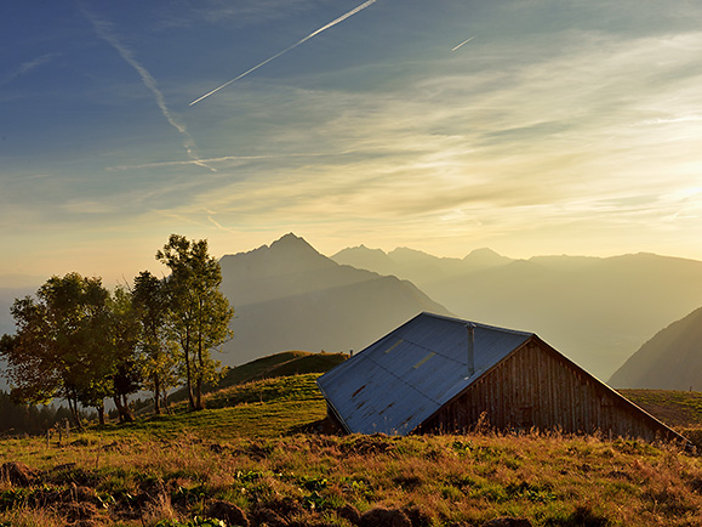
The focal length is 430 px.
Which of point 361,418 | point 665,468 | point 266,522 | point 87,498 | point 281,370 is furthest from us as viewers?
point 281,370

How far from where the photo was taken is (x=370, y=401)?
998 inches

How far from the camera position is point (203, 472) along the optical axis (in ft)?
35.9

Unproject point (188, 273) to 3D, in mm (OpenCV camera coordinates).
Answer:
(-16024, 1081, 42182)

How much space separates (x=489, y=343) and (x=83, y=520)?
20.4 m

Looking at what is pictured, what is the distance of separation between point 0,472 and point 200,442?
786 centimetres

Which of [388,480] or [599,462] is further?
[599,462]

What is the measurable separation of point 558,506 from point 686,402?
4977 centimetres

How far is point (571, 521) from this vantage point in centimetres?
858

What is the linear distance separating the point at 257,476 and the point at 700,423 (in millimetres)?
43775

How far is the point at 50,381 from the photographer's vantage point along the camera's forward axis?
39.4 metres

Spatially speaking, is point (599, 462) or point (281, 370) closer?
point (599, 462)

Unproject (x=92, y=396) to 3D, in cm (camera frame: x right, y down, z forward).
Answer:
(-2594, 1339, 4265)

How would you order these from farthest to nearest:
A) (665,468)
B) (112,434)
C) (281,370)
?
(281,370)
(112,434)
(665,468)

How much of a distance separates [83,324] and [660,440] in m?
45.8

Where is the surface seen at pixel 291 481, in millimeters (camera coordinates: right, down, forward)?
(-1459, 5336, 10543)

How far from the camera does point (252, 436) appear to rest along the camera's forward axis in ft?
94.1

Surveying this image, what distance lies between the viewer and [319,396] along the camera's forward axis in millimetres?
45268

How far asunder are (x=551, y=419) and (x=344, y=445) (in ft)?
42.1

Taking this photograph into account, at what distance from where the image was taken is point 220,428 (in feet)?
107

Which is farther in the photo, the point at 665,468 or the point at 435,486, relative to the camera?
the point at 665,468

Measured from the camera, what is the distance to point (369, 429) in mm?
22091

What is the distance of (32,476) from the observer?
1117cm
